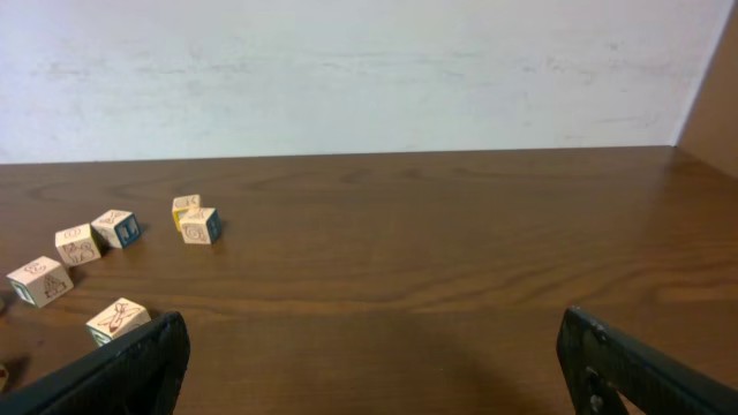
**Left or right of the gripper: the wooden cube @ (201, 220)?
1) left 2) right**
1

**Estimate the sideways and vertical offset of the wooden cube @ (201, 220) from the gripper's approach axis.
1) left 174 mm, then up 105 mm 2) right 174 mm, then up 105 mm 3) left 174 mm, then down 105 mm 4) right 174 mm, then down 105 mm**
3

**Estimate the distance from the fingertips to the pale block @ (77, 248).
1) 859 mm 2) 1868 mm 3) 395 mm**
3

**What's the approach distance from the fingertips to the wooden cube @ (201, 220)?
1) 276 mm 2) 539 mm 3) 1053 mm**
1

